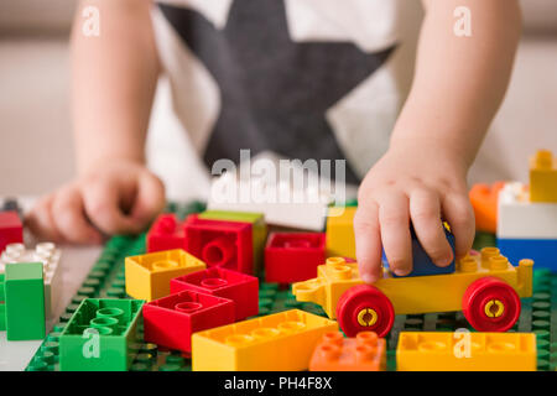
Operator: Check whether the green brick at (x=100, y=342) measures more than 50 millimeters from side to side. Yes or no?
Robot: no
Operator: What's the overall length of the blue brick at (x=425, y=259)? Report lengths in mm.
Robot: 34 millimeters
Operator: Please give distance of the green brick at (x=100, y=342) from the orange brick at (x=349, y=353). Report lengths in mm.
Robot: 106 millimeters
